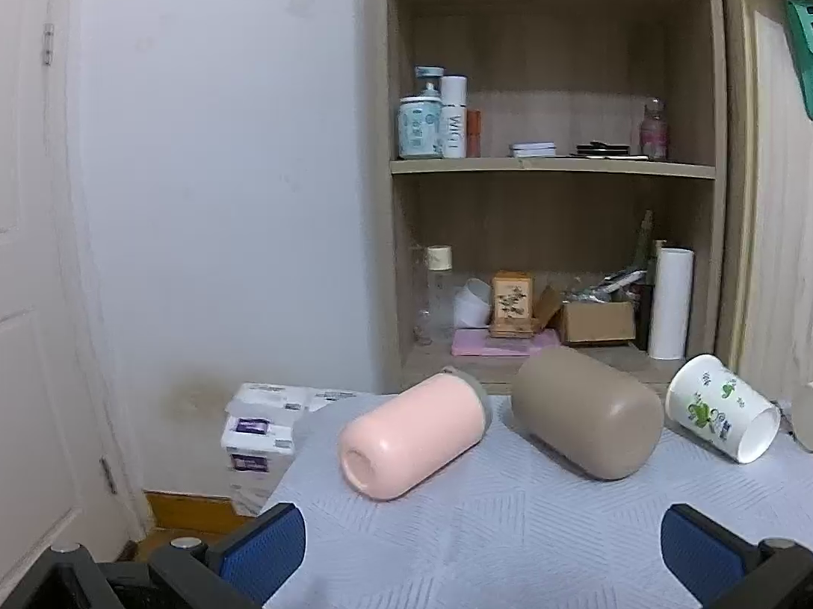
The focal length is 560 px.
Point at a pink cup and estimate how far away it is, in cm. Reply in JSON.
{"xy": [413, 435], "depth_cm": 38.4}
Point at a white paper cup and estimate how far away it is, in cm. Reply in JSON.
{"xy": [720, 407], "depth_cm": 41.6}
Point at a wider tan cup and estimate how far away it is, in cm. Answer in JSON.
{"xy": [586, 413], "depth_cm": 38.5}
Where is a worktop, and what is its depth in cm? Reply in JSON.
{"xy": [507, 560], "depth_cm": 32.3}
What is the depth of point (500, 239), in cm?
105.0
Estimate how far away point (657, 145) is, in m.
0.929
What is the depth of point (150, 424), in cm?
132.7
